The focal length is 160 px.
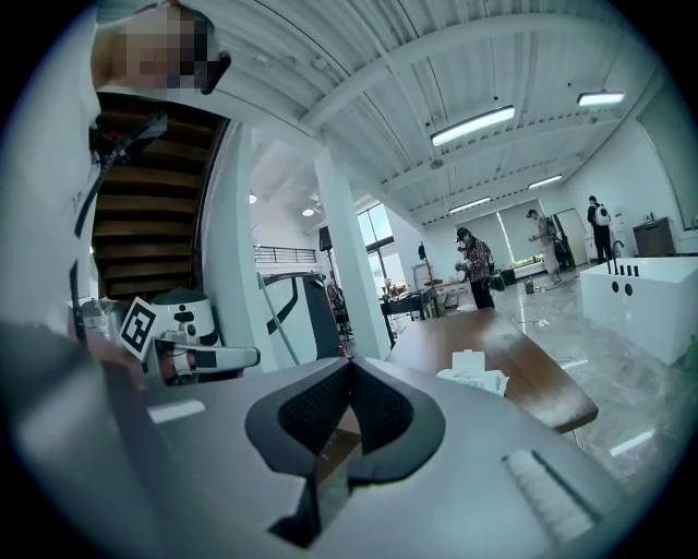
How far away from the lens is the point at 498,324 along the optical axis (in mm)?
621

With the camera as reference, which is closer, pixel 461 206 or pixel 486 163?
pixel 486 163

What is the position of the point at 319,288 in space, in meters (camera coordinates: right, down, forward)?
(-0.306, 0.115, 1.564)

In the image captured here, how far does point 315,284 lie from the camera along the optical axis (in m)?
1.55

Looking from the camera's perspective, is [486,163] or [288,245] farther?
[288,245]

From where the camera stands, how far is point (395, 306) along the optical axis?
70.24 inches

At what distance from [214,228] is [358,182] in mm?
2015

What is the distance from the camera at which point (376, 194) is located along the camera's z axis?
2781 mm

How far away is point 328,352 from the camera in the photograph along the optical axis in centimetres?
141.7

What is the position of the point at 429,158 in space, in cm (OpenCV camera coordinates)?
(131.9, -198.8, 227.6)

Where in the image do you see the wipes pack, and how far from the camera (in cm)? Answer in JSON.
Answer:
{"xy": [476, 378], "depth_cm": 29.9}

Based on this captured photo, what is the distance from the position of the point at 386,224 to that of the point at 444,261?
2.83 m

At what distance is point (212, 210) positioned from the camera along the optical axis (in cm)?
139.5

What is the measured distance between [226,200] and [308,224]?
7.01m

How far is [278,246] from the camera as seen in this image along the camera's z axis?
699.8 centimetres

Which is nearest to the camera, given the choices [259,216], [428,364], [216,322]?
[428,364]

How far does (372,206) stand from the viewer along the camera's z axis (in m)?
7.04

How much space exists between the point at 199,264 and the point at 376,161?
3107mm
